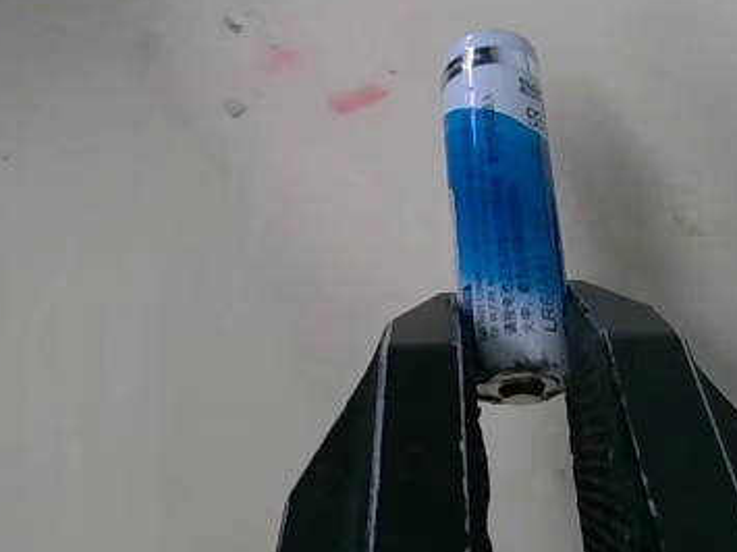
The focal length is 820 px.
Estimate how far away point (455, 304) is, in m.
0.097
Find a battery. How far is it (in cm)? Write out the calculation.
Pixel: (499, 164)
Edges: (453, 221), (554, 213)
Span in pixels = √((554 − 453)² + (221 − 213)²) = 101 px
True span ≈ 1.3 cm
Depth = focal length × true span / span in pixels = 820 × 1.3 / 101 = 10.6 cm
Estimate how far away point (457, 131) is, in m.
0.108
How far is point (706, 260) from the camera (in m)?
0.144
